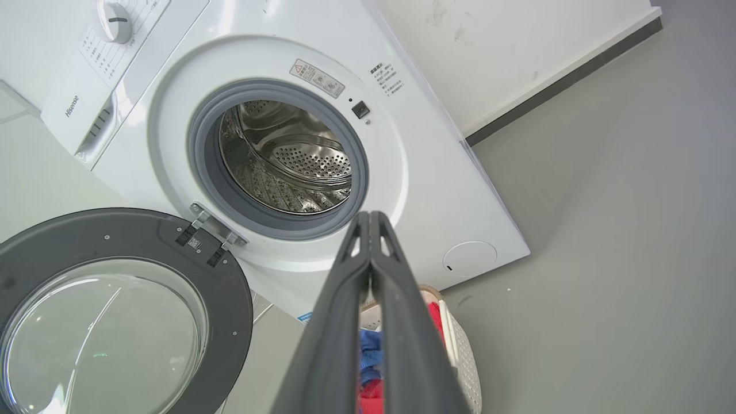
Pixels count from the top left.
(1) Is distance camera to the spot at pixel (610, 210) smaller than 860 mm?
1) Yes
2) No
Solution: 1
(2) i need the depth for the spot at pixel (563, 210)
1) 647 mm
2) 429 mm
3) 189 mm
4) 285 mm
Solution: 1
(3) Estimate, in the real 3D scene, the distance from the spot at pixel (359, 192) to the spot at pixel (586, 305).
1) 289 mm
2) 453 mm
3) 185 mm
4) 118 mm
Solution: 2
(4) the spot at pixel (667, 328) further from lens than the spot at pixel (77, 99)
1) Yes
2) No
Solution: 2
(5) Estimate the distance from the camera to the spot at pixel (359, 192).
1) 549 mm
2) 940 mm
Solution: 1
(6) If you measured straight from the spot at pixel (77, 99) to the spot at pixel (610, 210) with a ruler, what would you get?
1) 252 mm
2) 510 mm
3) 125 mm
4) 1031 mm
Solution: 4
